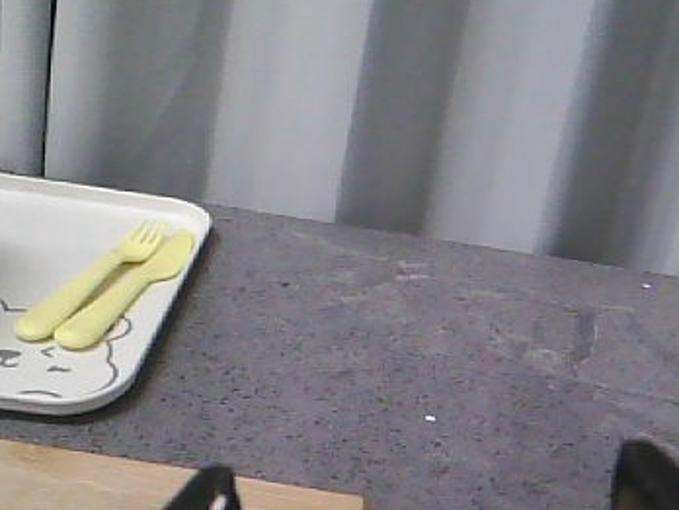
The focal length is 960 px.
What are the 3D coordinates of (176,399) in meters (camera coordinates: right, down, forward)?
(-0.083, 0.074, 0.500)

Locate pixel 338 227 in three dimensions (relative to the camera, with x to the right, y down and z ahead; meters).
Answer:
(-0.001, -0.021, 0.727)

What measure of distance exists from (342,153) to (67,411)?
1.077 ft

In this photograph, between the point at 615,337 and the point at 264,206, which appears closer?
the point at 615,337

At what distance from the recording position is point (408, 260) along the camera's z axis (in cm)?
68.8

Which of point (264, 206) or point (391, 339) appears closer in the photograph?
point (391, 339)

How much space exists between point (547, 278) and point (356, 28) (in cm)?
22.7

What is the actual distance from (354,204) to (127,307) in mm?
238

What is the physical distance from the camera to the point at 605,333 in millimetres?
624

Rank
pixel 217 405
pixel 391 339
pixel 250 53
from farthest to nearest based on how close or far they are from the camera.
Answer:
pixel 250 53 → pixel 391 339 → pixel 217 405

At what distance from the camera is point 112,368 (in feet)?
1.68

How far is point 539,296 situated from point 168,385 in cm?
27.8

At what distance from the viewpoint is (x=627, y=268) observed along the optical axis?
74.2 cm

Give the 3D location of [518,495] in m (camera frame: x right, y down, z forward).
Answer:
(0.086, 0.116, 0.459)

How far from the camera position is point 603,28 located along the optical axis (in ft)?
2.23

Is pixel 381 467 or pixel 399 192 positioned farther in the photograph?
pixel 399 192

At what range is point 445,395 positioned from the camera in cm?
53.3

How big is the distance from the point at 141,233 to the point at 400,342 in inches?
7.74

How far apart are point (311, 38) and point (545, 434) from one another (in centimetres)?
34.7

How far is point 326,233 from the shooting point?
71.7 centimetres

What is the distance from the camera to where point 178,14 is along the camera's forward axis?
72.5 centimetres

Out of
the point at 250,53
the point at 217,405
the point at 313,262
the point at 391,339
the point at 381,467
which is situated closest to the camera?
the point at 381,467

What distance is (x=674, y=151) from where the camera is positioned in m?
0.71
